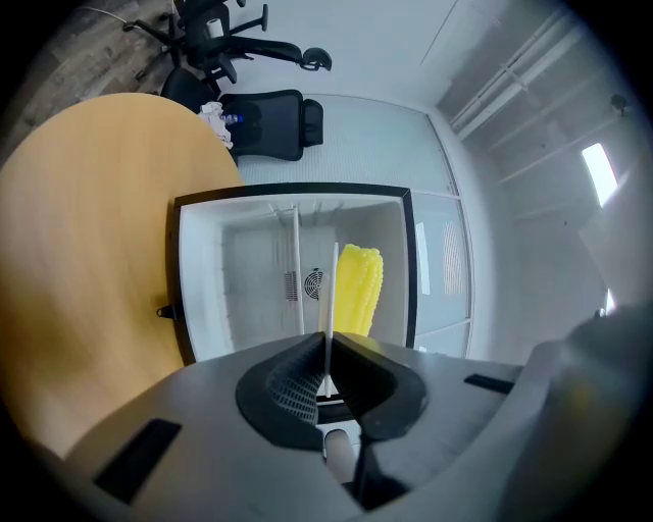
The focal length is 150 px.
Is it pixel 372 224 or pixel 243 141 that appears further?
pixel 243 141

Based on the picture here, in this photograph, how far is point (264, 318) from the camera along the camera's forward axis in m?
0.407

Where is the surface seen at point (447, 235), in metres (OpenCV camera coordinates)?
(0.944, -0.194, 1.017)

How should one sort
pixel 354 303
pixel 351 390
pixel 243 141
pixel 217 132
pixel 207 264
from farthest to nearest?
pixel 243 141 → pixel 217 132 → pixel 207 264 → pixel 354 303 → pixel 351 390

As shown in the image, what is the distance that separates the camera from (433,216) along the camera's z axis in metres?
1.012

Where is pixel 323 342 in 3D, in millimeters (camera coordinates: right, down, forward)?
(-2, 58, 100)

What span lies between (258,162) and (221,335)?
106.4cm

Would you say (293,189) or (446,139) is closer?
(293,189)

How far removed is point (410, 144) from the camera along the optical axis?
3.453ft

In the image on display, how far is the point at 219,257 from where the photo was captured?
322 millimetres

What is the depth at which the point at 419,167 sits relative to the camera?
1.038m

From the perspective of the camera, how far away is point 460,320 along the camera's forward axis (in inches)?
38.58

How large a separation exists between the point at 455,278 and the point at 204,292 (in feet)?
4.798

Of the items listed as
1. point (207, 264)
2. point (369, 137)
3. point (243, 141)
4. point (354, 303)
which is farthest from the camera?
point (369, 137)

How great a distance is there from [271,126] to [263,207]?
91.1 cm

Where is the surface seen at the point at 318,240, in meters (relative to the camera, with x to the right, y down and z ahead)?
(-0.022, -0.056, 0.433)

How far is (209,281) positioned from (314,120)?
1126 mm

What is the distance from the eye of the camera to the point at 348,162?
97.1cm

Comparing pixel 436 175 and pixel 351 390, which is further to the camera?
pixel 436 175

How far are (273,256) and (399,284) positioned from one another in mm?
322

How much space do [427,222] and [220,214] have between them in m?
1.215

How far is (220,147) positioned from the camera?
355 millimetres

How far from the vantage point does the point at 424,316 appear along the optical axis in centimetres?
94.8
